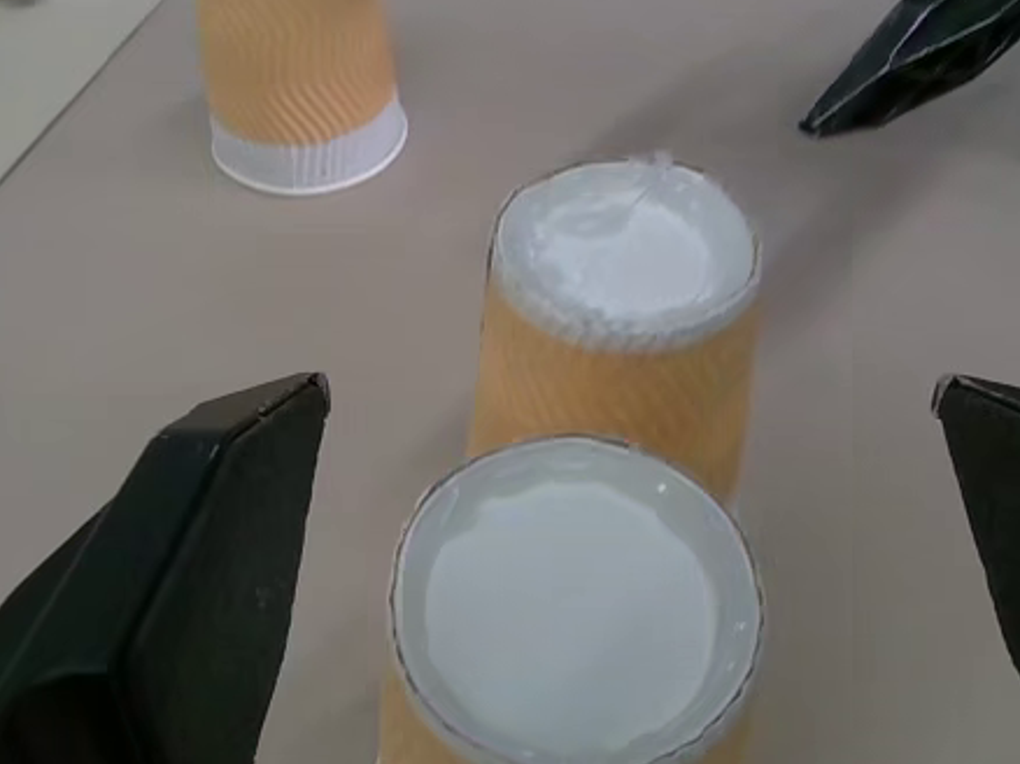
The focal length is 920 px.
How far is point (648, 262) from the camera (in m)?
0.176
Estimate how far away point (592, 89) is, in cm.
36.8
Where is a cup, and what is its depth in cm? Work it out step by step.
Position in the image: (292, 31)
Opposite edges: (201, 43), (383, 20)
Apparent size = √((383 - 201)² + (43 - 20)²) = 183 px
Physical size ≈ 6.0 cm
Depth = focal length · physical size / apparent size = 920 · 6.0 / 183 = 30.2 cm
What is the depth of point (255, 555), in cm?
7.8
